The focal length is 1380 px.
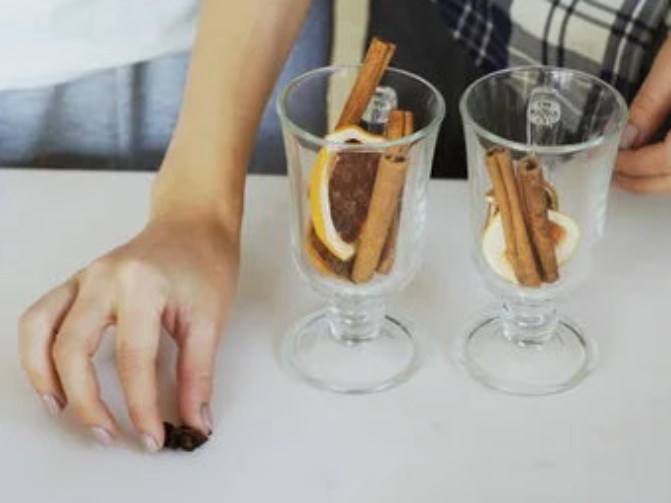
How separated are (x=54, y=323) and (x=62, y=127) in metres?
0.47

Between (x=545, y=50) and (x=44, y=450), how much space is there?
0.56m

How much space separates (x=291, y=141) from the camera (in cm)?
79

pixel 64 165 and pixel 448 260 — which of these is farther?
pixel 64 165

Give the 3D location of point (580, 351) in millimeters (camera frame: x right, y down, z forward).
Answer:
(153, 62, 862)

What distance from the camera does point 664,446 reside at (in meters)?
0.79

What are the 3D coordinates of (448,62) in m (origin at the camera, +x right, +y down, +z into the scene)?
(0.10, -0.17, 1.27)

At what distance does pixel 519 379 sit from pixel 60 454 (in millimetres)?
277

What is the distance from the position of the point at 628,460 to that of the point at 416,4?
0.62 metres

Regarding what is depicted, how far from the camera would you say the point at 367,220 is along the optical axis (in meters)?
0.79

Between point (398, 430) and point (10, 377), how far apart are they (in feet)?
0.79

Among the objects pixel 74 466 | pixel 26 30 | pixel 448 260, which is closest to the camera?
pixel 74 466

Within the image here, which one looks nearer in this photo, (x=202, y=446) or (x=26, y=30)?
(x=202, y=446)

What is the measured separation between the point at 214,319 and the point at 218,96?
20 cm

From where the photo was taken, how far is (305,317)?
0.90 m

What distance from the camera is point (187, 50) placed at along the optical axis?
4.07 feet

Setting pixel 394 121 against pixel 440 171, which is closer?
pixel 394 121

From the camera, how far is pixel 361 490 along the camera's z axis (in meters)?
0.76

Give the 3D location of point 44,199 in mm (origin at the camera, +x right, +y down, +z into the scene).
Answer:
(-211, -38, 1006)

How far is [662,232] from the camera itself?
0.97m

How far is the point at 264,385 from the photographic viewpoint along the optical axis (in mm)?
842

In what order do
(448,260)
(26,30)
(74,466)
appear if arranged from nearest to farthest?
1. (74,466)
2. (448,260)
3. (26,30)

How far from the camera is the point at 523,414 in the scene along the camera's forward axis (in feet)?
2.68
